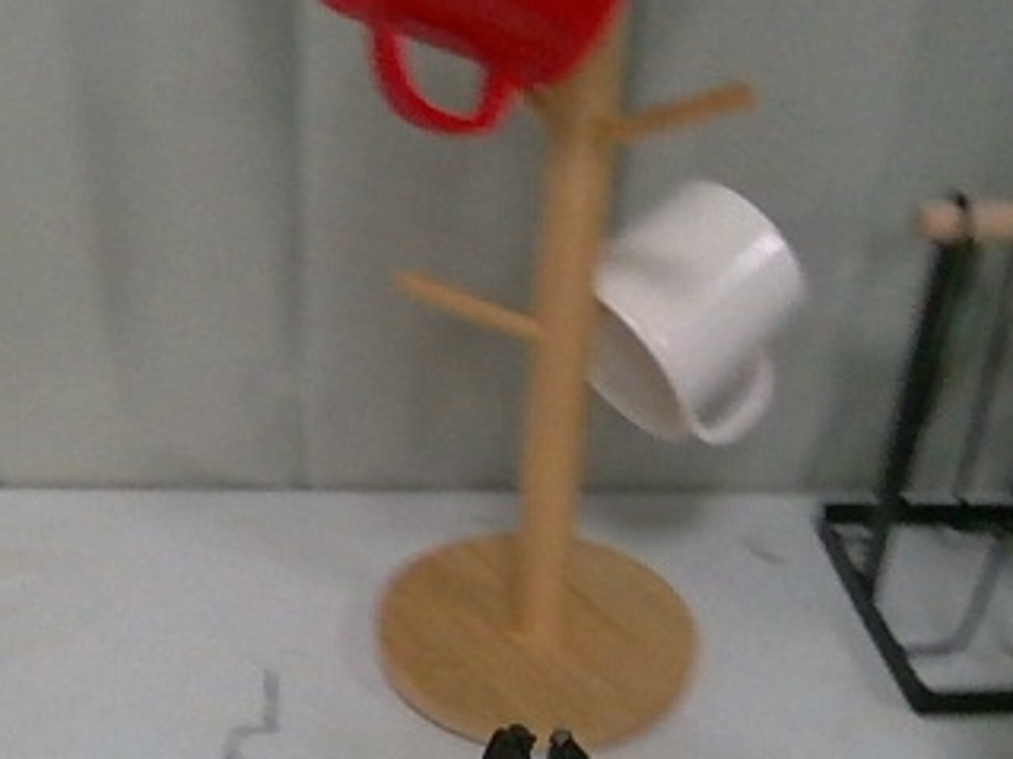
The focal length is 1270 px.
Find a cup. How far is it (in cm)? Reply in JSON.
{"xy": [700, 281], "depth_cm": 42.8}
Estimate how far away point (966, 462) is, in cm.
56.0
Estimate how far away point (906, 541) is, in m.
0.567
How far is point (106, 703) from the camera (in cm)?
47.6
